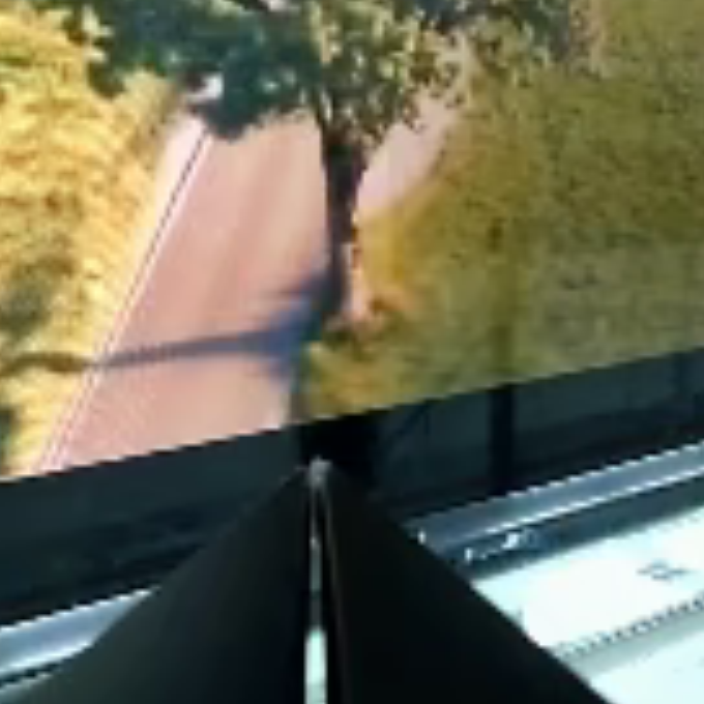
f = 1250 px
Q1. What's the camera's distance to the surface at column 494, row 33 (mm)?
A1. 355

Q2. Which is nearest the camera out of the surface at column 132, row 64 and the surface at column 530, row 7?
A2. surface at column 132, row 64

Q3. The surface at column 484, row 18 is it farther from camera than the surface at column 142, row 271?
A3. Yes.

